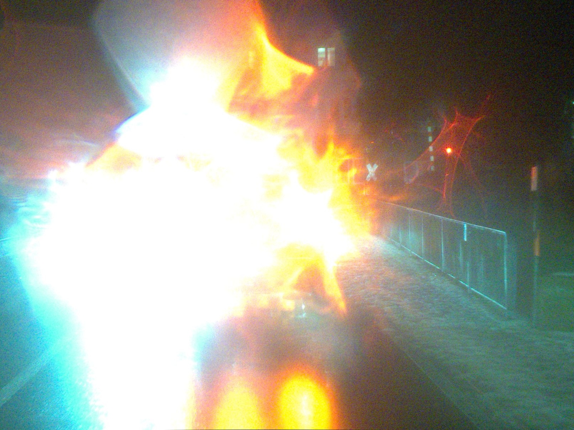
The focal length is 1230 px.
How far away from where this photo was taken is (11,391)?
29.5 feet

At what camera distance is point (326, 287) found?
1328 cm

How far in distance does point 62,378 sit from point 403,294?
7.09 metres

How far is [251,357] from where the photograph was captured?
43.6 ft

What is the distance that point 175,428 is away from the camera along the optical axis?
773cm

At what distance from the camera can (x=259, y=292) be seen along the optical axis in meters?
13.2

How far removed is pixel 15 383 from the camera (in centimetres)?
940

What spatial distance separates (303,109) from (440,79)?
38.4 meters

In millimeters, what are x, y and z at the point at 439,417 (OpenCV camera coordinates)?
(1009, 1331, 8145)

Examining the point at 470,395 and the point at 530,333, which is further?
the point at 530,333

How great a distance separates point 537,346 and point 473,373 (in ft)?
5.64

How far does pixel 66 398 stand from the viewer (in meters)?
8.81

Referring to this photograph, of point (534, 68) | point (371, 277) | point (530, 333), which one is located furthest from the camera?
point (534, 68)

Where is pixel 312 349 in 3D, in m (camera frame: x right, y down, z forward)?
(0.24, 1.24, 11.32)

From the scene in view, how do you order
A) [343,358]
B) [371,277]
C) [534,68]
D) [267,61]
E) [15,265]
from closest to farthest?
1. [343,358]
2. [371,277]
3. [15,265]
4. [534,68]
5. [267,61]

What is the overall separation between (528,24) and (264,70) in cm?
4250

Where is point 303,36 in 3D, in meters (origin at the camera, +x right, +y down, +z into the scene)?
(1.00, -10.53, 72.78)

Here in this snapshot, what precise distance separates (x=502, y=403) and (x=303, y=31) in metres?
65.4

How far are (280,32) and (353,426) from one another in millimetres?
66506

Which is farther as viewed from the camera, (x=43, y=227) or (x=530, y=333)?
(x=43, y=227)

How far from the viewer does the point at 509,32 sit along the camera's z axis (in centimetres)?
3155

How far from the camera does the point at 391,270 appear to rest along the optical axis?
68.5ft

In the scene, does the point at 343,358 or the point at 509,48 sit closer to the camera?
the point at 343,358
